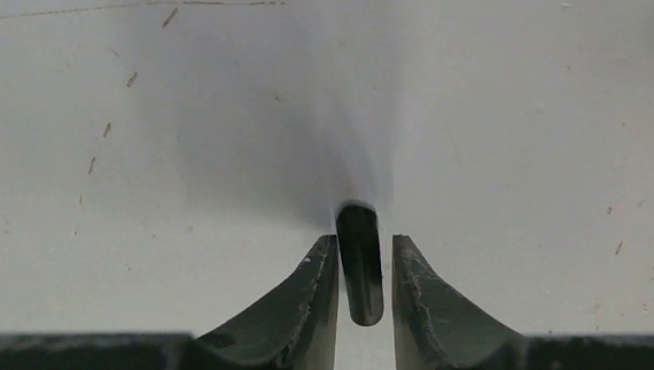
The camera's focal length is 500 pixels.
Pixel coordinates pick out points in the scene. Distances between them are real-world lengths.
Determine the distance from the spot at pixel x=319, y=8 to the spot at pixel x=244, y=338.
10.0 cm
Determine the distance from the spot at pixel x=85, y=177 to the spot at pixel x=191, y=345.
11.9 cm
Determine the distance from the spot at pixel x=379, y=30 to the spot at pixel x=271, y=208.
6.3 cm
